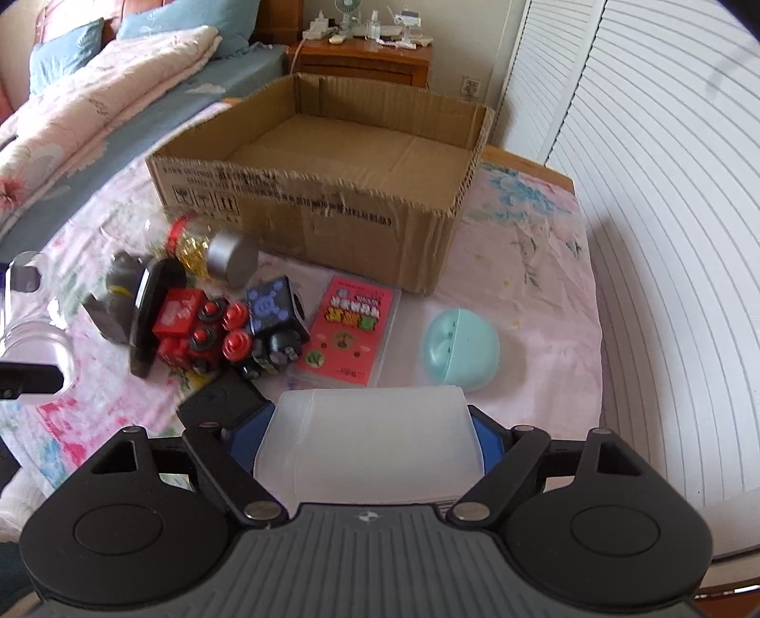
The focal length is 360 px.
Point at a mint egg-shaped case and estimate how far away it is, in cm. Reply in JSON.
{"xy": [461, 347], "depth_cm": 21.5}
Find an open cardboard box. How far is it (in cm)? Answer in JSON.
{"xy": [333, 214], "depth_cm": 21.8}
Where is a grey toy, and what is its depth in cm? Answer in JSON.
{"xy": [114, 295], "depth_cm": 19.8}
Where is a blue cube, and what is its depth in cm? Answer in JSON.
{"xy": [273, 307], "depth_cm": 20.4}
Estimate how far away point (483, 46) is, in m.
1.056
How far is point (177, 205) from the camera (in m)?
0.262
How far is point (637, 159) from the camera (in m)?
0.353
